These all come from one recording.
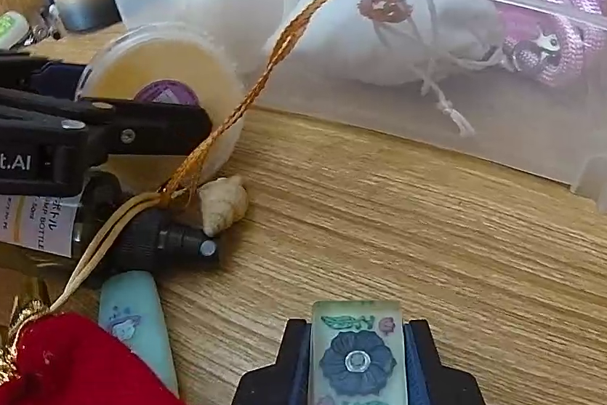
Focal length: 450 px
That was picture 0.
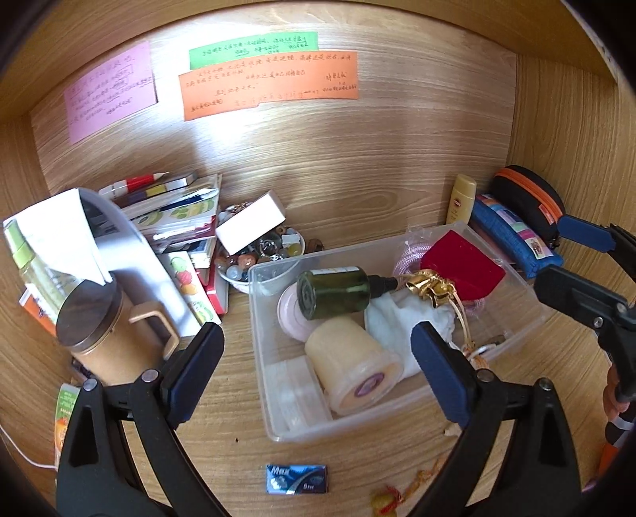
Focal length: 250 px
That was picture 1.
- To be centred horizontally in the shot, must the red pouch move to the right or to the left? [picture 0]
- right
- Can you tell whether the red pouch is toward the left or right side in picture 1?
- right
